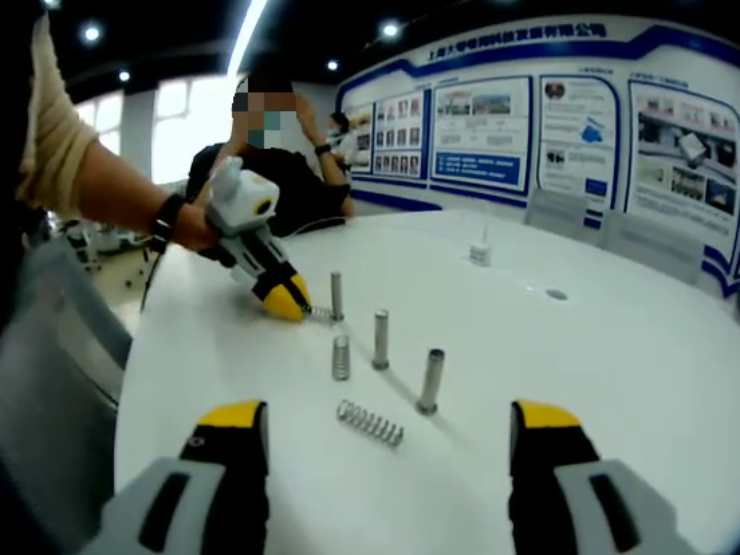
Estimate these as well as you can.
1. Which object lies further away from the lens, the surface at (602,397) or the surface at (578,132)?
The surface at (578,132).
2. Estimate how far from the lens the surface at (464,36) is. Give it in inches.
Around 76.1 in.
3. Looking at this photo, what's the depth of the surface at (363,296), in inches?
Around 15.3 in.
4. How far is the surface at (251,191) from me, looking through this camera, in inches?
Around 10.9 in.
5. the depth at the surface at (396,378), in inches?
Around 9.4 in.
